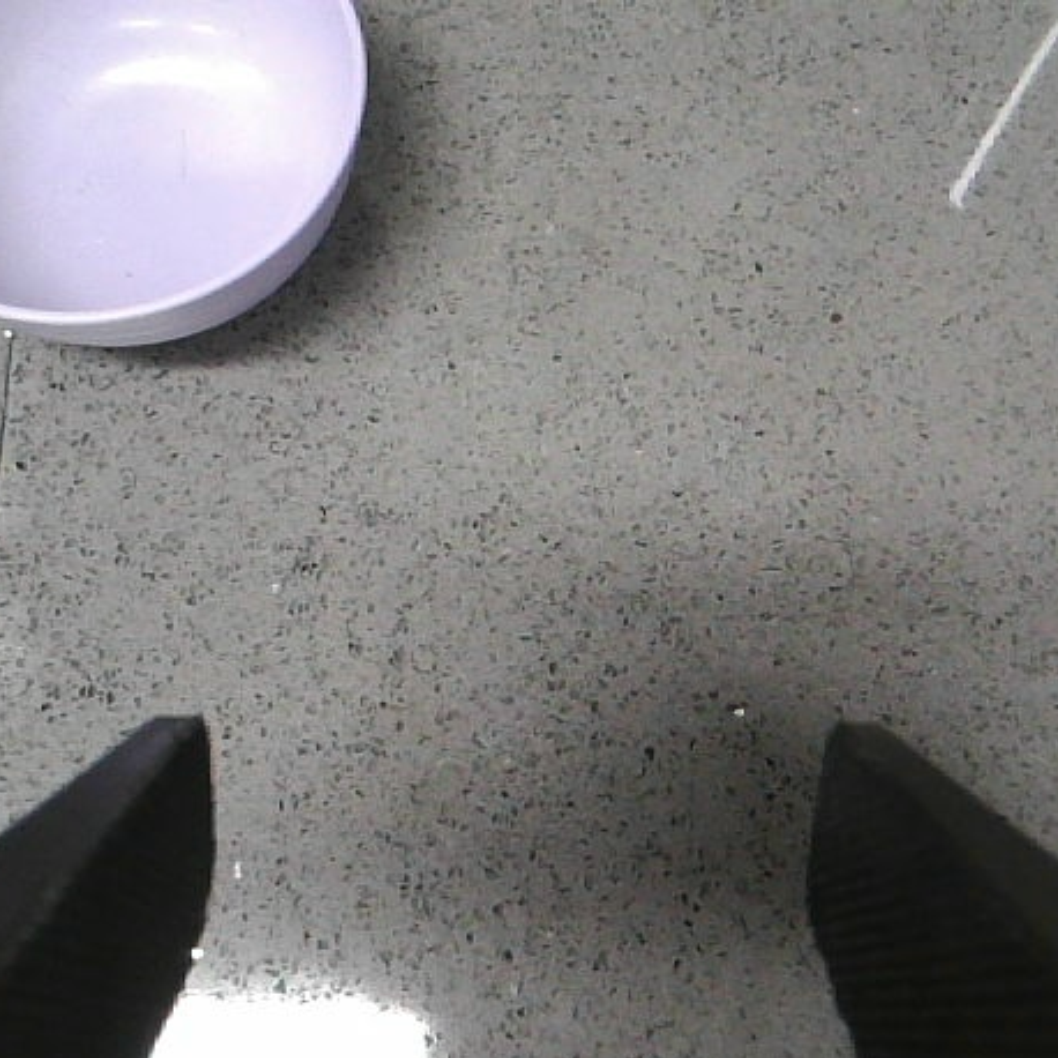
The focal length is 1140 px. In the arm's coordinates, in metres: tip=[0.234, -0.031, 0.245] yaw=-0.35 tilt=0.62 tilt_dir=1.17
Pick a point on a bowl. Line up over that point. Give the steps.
Bowl: pixel (112, 172)
Where the gripper would land: (478, 802)
Offset right in the picture ≈ -0.109 m
Offset up in the picture ≈ 0.174 m
Picture right, in the arm's axes = (cos(yaw), sin(yaw)) = (cos(-0.35), sin(-0.35)) = (0.939, -0.343)
Picture up, in the arm's axes = (-sin(yaw), cos(yaw)) = (0.343, 0.939)
Move = offset right * picture right + offset up * picture up = -0.109 * (0.939, -0.343) + 0.174 * (0.343, 0.939) = (-0.043, 0.201) m
New position = tip + move = (0.234, -0.031) + (-0.043, 0.201) = (0.191, 0.170) m
Length of the move = sqrt((-0.043)^2 + 0.201^2) = 0.206 m
Lined up before moving (within 0.02 m)? 0.206 >= 0.02, so no
